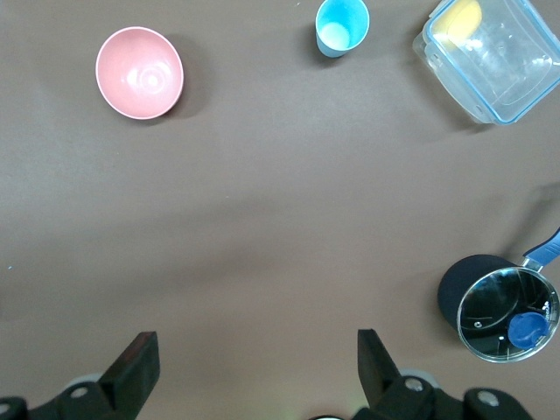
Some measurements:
**Question:** What's the camera depth reading for the pot at (498, 305) (m)? Round it.
**Answer:** 0.60 m

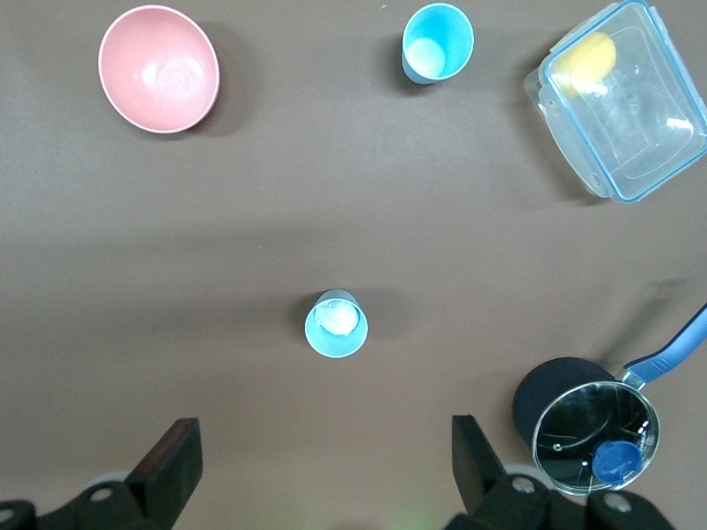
**Question:** What's the camera depth reading for the paler cup at (335, 322) (m)? Round it.
**Answer:** 0.58 m

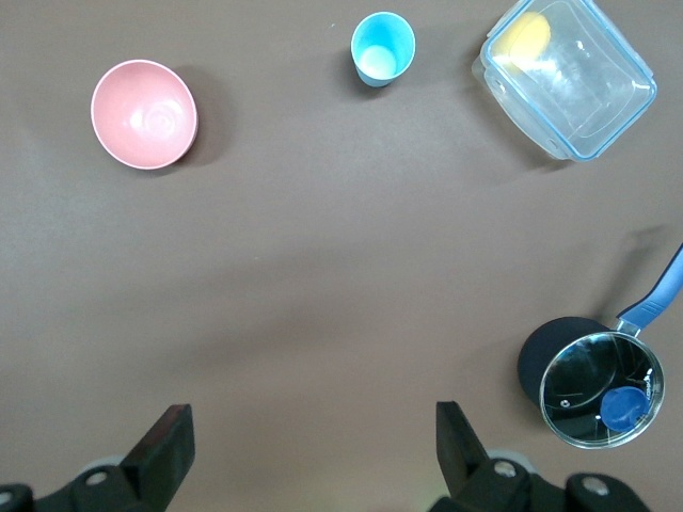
**Question:** What's the camera depth reading for the spot at pixel (437, 337) (m)? Round it.
**Answer:** 0.63 m

